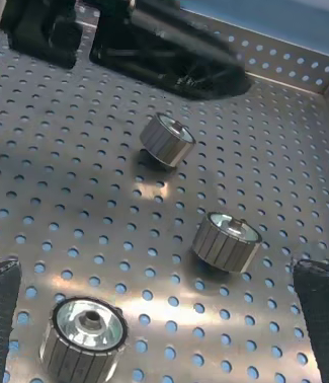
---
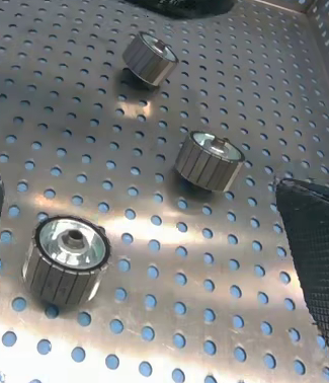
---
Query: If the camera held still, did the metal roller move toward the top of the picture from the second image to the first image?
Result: no
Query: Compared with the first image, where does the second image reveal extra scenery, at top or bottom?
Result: bottom
